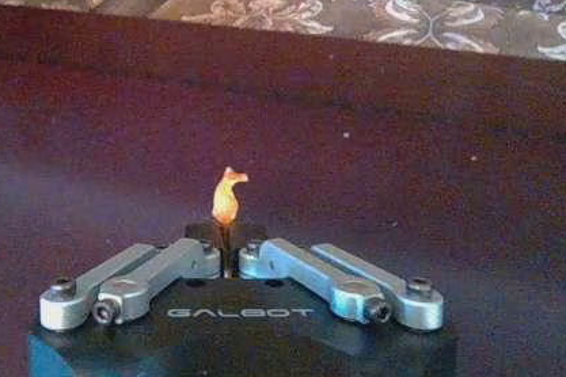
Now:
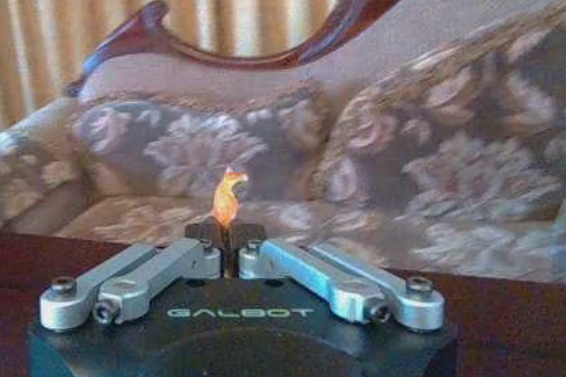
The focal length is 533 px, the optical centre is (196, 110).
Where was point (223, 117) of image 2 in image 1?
out of view
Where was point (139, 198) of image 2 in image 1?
out of view
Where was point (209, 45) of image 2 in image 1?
out of view
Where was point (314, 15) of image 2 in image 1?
out of view
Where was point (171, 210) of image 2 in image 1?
[261, 0]
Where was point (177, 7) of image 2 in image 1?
out of view
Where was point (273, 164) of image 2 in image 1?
out of view
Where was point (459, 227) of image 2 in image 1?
out of view
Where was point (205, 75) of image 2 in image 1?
out of view
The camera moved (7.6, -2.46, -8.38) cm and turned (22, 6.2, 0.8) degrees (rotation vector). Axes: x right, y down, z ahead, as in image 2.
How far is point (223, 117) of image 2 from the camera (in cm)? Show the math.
Match in image 1: out of view, so can't triangulate
Estimated depth: about 141.8 cm
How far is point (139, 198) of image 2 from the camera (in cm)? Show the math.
Match in image 1: out of view, so can't triangulate
Estimated depth: about 142.3 cm
